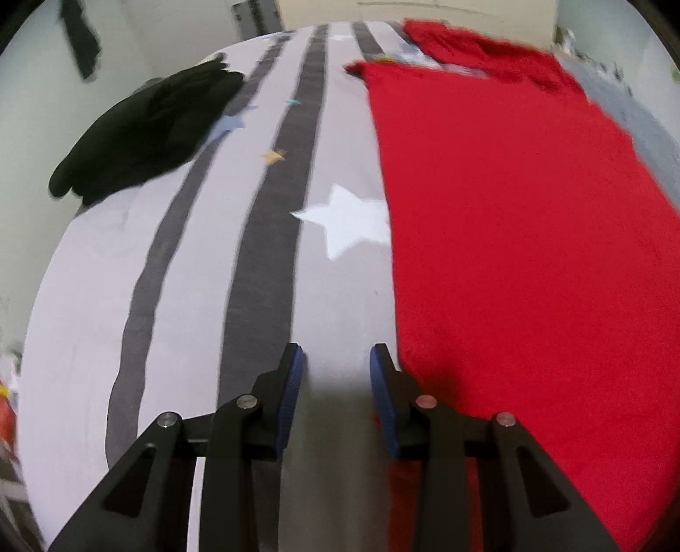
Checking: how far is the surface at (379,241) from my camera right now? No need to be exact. about 14 centimeters
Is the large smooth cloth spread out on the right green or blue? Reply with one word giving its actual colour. Red
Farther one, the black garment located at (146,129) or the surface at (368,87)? the surface at (368,87)
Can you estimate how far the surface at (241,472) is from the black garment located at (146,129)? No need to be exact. about 28 centimeters
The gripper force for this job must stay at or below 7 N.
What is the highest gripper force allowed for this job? 7 N
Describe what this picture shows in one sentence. A black two-fingered gripper points at a white and grey striped sheet with stars, with a large red cloth spread on the right and a crumpled black cloth item on the left.
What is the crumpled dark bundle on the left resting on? A striped sheet with stars
